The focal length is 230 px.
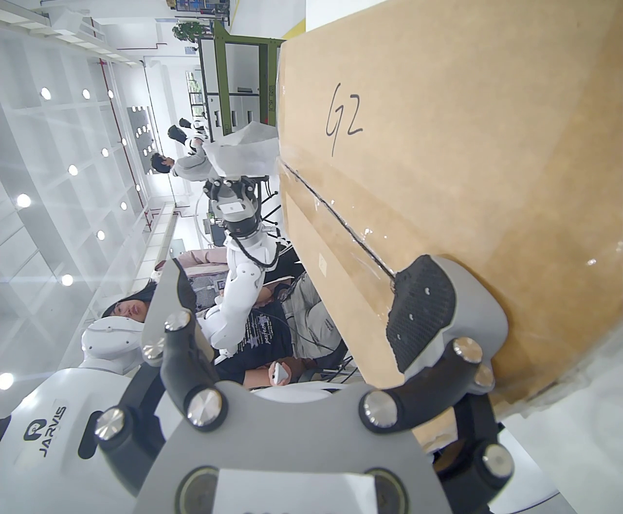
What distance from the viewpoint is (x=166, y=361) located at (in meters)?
0.07

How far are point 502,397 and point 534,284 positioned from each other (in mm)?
48

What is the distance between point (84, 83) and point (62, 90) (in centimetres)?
73.5

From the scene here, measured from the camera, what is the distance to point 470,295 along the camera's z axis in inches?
2.78

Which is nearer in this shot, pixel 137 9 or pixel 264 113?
pixel 264 113

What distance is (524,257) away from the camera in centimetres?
6.3

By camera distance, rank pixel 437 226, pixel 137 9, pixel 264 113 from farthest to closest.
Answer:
1. pixel 137 9
2. pixel 264 113
3. pixel 437 226

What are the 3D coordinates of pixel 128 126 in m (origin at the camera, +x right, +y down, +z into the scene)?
(-4.292, -3.044, 5.600)

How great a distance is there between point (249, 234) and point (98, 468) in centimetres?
41.2

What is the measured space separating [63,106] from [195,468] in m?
6.65

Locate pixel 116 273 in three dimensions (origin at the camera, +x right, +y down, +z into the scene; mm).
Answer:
(-3956, 538, 4894)

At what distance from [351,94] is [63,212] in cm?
575.7

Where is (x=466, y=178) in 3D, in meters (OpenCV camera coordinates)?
(0.057, -0.024, 0.076)

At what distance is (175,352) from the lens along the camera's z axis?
2.77 inches

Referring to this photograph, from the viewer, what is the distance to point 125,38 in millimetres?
4802

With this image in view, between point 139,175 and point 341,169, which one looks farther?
point 139,175

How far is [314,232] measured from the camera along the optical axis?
234mm

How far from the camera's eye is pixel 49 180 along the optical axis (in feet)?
12.27

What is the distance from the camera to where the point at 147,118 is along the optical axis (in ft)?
18.43

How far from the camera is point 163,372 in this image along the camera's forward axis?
6.6 centimetres

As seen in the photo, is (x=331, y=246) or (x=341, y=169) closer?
(x=341, y=169)

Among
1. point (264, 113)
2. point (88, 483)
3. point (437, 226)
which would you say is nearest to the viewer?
point (437, 226)

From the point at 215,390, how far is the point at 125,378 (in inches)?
20.95
